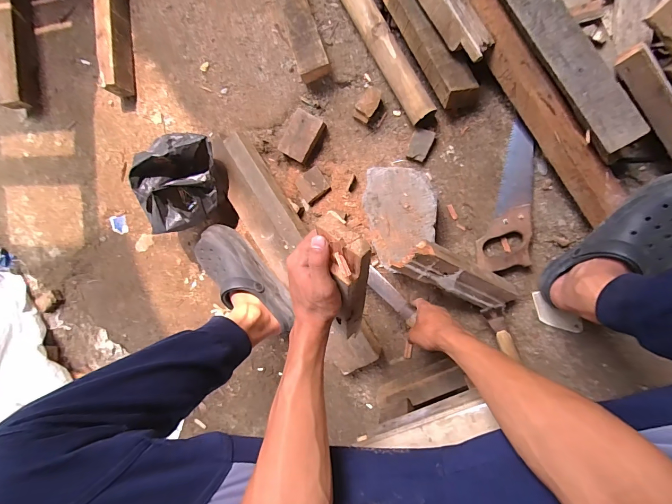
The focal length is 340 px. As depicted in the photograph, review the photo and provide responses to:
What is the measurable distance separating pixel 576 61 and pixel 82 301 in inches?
44.86

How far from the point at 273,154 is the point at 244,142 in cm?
6.9

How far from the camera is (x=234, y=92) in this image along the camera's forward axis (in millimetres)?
740

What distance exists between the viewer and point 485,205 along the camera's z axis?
66.8 cm

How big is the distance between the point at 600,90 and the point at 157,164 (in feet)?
2.509

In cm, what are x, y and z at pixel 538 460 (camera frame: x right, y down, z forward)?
(17.6, 18.1, 29.9)

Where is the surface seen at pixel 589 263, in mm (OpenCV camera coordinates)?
(398, 19, 539)

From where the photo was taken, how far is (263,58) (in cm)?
72.7

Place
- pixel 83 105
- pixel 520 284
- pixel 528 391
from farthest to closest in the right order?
pixel 83 105 → pixel 520 284 → pixel 528 391

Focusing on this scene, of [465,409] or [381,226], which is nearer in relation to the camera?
[465,409]

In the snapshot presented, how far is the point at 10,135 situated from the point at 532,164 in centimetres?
120.5

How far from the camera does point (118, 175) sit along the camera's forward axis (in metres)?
0.804

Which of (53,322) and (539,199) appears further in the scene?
(53,322)

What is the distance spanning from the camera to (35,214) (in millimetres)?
848

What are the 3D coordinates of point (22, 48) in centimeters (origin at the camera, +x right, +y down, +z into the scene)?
(-71.9, -46.7, 78.7)

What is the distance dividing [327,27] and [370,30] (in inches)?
4.60

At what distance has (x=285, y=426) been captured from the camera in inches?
13.06

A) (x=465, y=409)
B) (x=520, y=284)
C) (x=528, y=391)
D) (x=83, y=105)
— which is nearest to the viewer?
(x=528, y=391)

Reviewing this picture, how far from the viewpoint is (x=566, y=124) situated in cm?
58.0

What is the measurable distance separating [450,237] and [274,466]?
0.518m

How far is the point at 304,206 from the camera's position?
75.1 centimetres

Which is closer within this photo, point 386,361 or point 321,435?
point 321,435

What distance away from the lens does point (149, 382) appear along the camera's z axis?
0.408m
